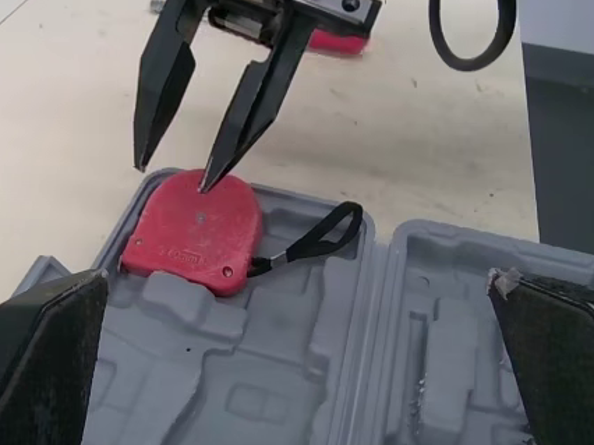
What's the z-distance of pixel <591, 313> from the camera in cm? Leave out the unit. 7.6
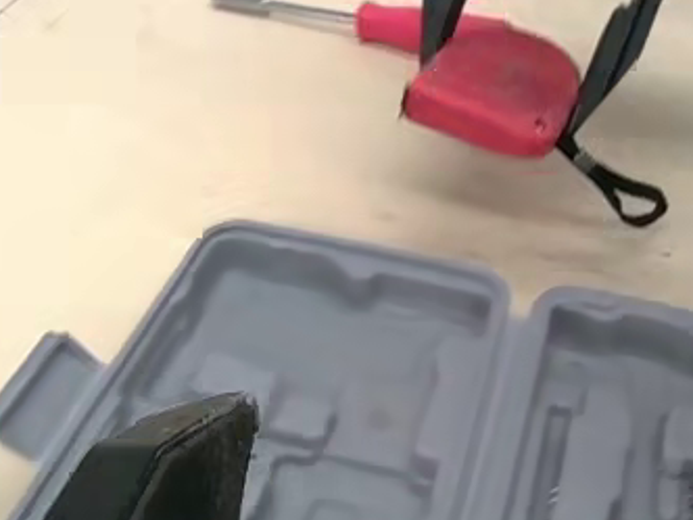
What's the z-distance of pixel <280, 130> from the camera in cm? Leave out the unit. 40.5
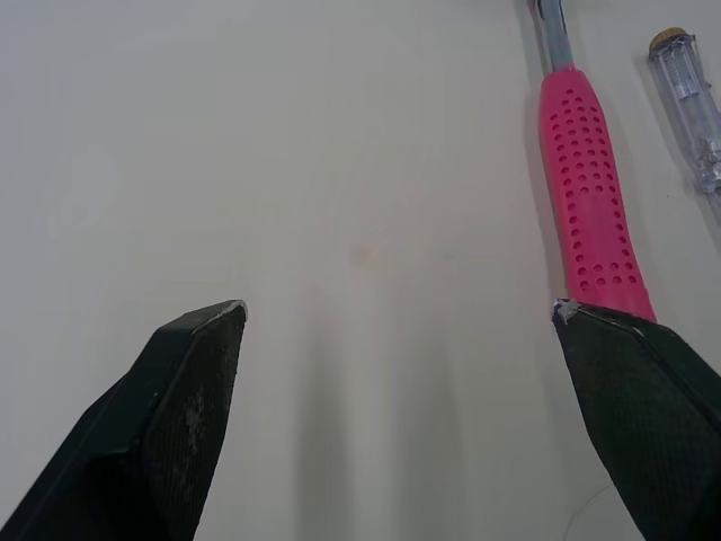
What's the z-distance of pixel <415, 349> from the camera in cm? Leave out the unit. 15.4
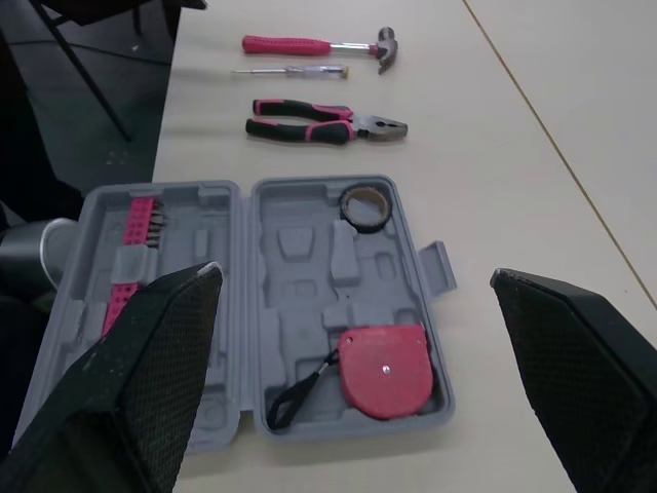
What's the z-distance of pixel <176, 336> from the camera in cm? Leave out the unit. 7.2
